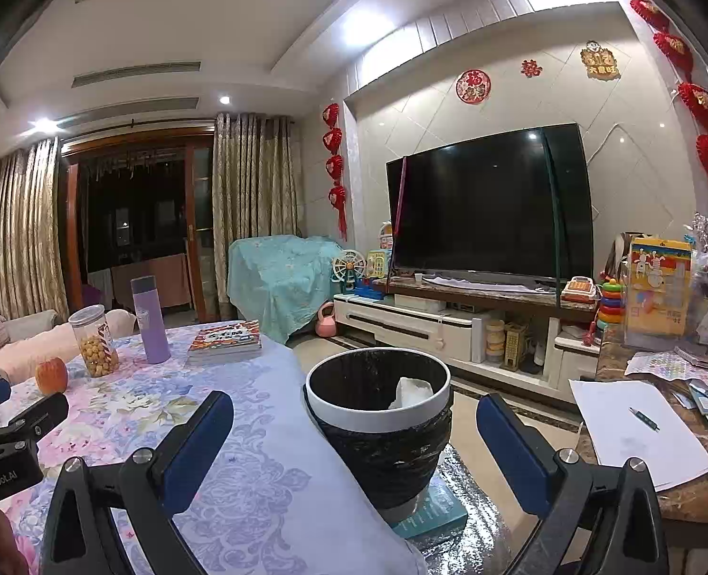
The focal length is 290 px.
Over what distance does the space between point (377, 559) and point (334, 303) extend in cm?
205.2

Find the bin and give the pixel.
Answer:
(380, 411)

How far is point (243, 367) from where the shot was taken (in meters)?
0.516

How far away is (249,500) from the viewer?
0.653 ft

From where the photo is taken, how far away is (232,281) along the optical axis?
253.4cm

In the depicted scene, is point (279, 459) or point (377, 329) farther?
point (377, 329)

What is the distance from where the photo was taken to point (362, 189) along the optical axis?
7.629ft

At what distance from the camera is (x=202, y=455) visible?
2.95 inches

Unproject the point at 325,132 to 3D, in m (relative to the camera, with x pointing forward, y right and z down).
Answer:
(2.561, -0.278, -1.515)

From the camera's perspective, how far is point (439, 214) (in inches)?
60.61

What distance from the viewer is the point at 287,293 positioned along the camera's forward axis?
206.5 centimetres

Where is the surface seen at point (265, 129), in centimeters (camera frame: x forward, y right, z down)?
(274.5, -94.6, -172.7)

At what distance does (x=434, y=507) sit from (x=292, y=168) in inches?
127.81

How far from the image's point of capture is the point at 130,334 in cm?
179.5

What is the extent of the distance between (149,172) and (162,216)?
0.619m

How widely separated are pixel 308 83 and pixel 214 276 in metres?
2.181

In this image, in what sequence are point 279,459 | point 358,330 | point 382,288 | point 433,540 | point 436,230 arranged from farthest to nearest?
1. point 358,330
2. point 382,288
3. point 436,230
4. point 433,540
5. point 279,459

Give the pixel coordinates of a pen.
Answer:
(646, 418)

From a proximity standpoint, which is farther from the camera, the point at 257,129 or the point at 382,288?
the point at 257,129
